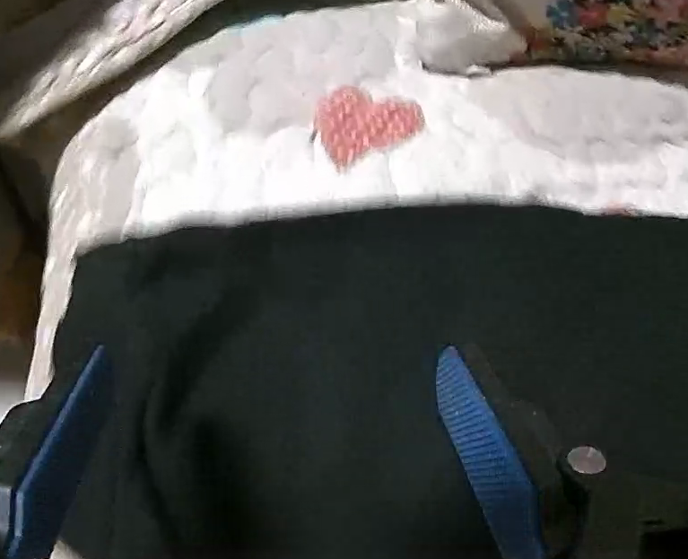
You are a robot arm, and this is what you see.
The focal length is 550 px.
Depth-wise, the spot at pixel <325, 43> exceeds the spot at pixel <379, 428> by 7 cm.
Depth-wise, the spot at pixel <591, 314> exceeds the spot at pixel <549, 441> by 10 cm.
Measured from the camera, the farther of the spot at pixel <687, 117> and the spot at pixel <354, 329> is the spot at pixel <687, 117>.
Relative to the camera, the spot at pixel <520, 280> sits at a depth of 18 cm.
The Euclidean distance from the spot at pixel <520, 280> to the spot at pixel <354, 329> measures 6 cm.
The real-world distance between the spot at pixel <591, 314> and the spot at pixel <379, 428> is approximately 8 cm.
